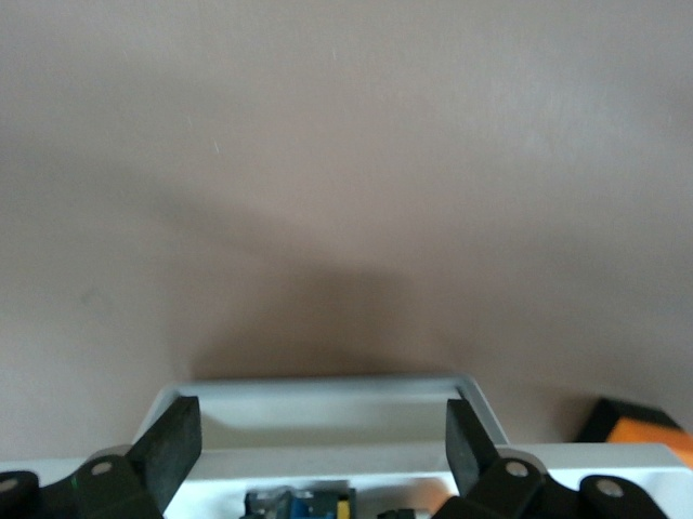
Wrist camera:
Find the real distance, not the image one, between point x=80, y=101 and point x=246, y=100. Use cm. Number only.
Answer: 12.0
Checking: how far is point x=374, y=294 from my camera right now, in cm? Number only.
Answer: 36.3
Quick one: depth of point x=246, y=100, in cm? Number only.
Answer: 30.3
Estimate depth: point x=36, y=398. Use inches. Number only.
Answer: 15.6
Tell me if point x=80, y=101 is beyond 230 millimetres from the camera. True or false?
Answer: true
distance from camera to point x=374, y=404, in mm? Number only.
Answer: 379
